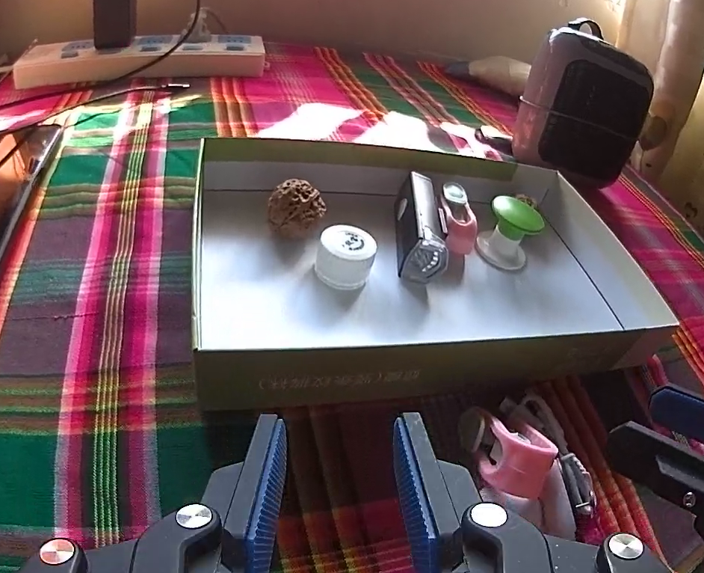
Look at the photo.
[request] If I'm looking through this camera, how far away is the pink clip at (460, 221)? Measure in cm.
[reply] About 25.6 cm.
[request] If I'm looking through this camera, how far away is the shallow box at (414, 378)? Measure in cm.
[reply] About 17.0 cm.
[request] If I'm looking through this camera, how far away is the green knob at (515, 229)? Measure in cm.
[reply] About 24.2 cm.
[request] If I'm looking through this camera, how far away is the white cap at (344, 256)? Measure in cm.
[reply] About 20.7 cm.
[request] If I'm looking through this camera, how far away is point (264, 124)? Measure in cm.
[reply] About 33.0 cm.
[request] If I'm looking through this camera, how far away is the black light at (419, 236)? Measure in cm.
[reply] About 21.5 cm.
